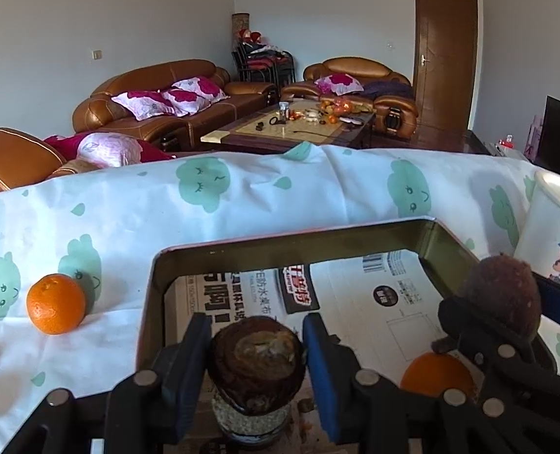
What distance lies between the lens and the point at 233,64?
3.964 meters

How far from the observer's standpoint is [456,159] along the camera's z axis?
276mm

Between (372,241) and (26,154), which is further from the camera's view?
(26,154)

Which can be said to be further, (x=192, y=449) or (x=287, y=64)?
(x=287, y=64)

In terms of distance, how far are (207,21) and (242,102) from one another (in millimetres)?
1660

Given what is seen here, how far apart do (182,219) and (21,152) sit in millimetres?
1098

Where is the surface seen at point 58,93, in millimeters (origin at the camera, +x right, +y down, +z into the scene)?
(-1778, -1152, 1786)

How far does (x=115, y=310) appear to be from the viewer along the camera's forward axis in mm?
186

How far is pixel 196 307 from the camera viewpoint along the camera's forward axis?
18.3cm

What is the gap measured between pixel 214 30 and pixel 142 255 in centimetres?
430.9

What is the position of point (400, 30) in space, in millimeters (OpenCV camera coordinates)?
(1691, -2693, 3188)

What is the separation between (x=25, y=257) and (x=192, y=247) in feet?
0.571

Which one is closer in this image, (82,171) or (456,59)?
(82,171)

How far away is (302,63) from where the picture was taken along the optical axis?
3.880 metres

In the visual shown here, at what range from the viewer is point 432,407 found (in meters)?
0.065

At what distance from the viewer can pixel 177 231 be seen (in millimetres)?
217

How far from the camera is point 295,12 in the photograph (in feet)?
11.417
